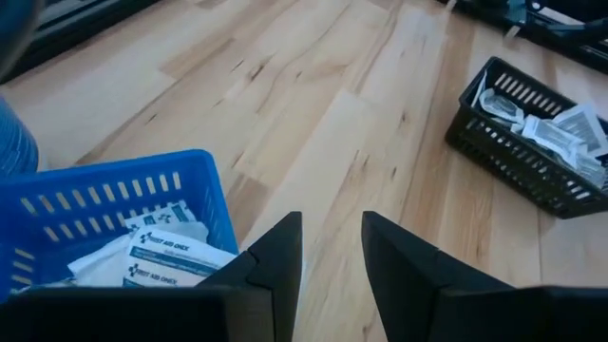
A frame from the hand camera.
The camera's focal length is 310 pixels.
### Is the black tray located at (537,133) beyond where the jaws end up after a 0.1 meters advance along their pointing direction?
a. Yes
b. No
a. Yes

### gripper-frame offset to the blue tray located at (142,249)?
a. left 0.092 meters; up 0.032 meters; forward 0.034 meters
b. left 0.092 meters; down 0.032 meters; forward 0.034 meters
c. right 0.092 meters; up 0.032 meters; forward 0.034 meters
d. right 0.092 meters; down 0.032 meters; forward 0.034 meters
b. left 0.092 meters; down 0.032 meters; forward 0.034 meters

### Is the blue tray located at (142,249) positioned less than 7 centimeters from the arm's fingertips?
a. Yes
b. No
b. No

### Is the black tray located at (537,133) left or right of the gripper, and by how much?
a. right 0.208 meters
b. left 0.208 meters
a. right 0.208 meters

